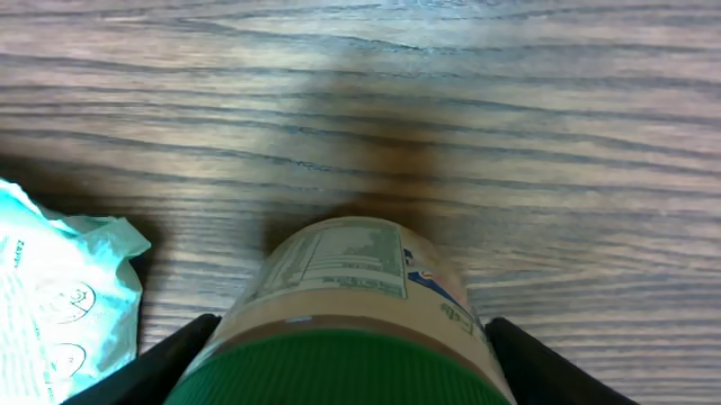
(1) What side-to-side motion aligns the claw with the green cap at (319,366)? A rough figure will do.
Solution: left 5 mm
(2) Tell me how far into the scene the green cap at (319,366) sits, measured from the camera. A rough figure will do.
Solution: 56 mm
